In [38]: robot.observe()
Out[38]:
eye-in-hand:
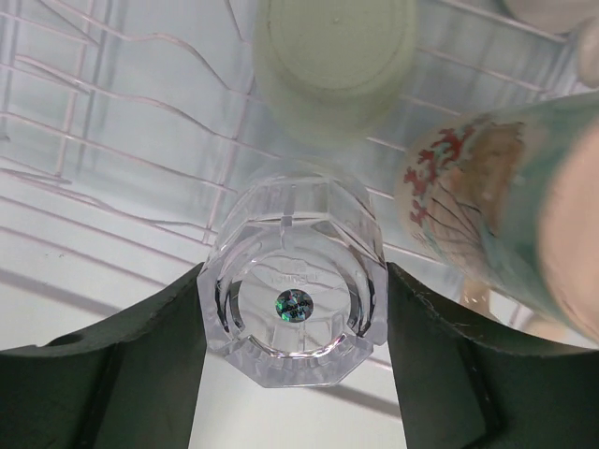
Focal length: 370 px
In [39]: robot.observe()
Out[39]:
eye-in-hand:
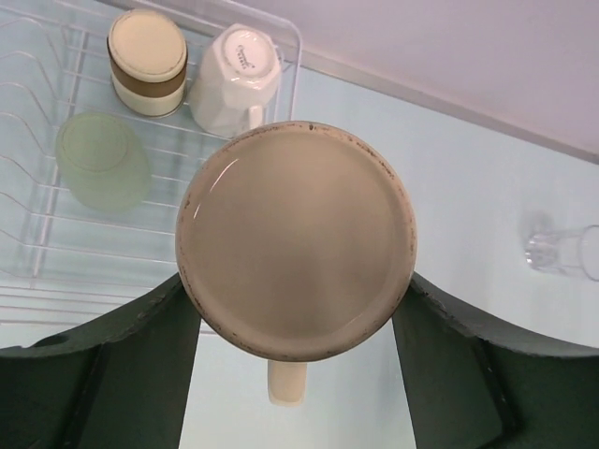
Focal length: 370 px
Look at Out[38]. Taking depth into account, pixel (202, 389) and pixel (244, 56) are 0.255 m apart.
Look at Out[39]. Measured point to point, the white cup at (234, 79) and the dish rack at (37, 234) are 0.253 m apart.
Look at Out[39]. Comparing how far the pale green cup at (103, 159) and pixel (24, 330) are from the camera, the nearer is the pale green cup at (103, 159).
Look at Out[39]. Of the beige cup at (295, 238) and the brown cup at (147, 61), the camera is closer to the beige cup.
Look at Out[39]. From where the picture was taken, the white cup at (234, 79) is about 0.324 m away.
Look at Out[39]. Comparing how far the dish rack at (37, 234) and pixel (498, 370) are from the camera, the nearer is pixel (498, 370).
